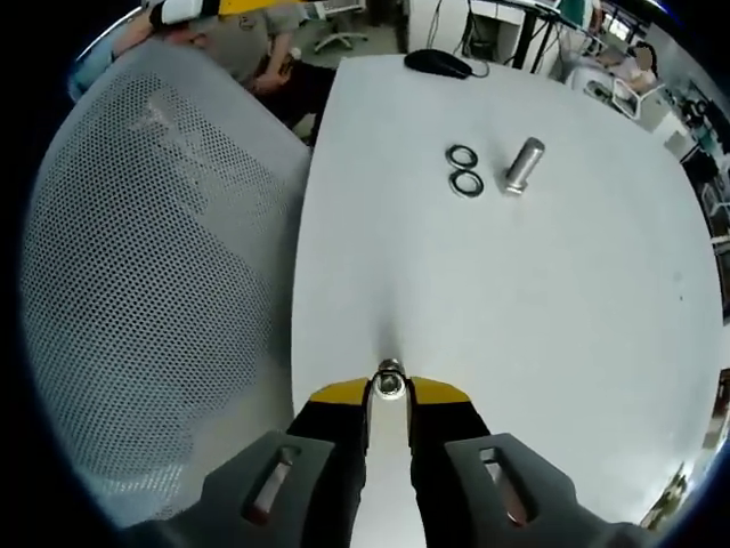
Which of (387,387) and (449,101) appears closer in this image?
(387,387)

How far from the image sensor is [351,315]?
18.7 centimetres

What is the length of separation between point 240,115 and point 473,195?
0.231 m

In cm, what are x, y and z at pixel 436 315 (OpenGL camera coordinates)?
(4.3, -3.4, -18.3)

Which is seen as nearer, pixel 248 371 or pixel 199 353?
pixel 199 353

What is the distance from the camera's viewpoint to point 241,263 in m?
0.177

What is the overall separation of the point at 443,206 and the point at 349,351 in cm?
14.9

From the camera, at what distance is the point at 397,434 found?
0.158 m

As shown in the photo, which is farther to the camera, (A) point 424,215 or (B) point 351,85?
(B) point 351,85

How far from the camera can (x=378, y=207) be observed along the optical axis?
0.213 m

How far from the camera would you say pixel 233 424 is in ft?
0.479

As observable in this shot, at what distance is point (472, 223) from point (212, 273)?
22.0 cm

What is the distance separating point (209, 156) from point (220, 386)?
180 millimetres

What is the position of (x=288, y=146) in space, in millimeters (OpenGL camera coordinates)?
(-98, 132, -215)

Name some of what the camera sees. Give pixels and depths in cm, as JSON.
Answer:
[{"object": "stud", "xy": [524, 164], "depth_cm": 17.0}]

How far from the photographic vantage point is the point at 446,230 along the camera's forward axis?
202mm

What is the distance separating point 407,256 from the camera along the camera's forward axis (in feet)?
0.649

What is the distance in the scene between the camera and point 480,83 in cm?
27.2
